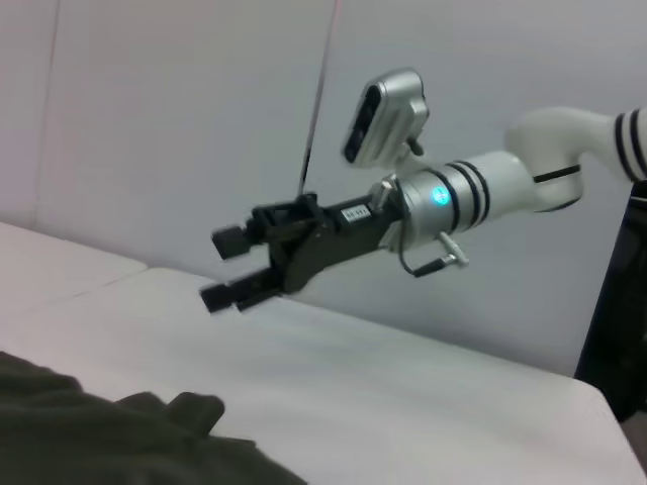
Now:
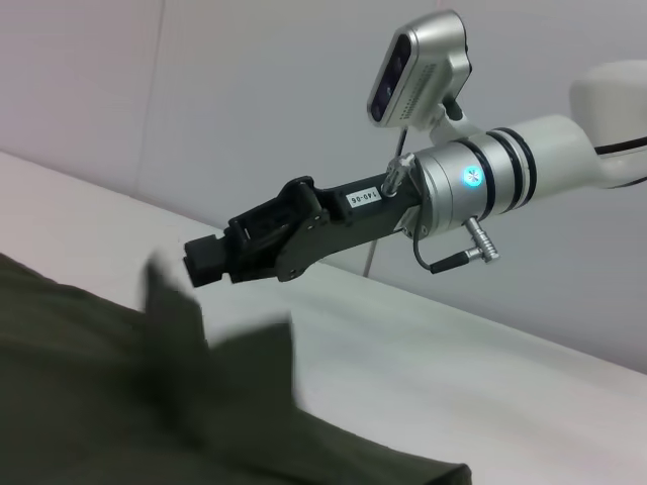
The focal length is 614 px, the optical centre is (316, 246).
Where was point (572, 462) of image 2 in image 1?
[480, 467]
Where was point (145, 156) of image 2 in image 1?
[42, 186]
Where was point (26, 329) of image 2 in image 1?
out of view
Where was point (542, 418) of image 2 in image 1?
[451, 426]
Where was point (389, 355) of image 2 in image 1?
[302, 375]
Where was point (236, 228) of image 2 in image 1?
moved
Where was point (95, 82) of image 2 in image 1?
out of view
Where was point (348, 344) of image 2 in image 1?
[260, 368]
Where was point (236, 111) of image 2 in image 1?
[136, 136]
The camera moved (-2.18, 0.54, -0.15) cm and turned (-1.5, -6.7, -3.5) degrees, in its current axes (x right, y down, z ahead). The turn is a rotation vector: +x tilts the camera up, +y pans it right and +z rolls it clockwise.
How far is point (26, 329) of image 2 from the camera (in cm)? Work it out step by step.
In image 1: out of view, so can't triangulate
Depth by eye ≈ 47.5 cm
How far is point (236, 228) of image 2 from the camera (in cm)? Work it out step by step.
In image 1: it moved, so can't triangulate
Depth by eye ≈ 43.0 cm
